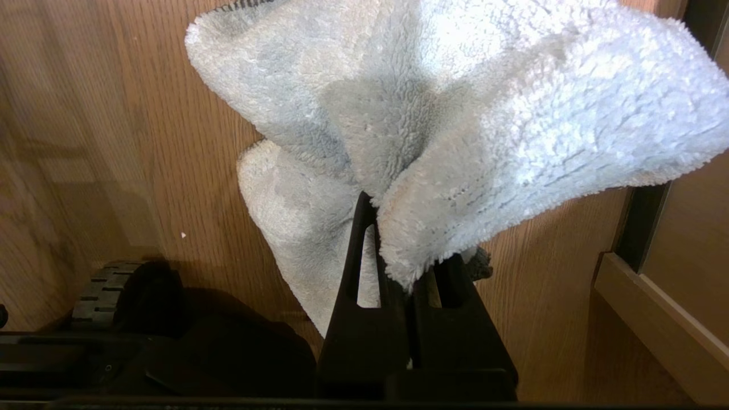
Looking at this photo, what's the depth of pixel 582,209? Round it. 36 cm
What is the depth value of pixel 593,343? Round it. 43 cm
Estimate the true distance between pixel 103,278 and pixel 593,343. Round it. 59 cm
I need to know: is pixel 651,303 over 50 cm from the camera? no
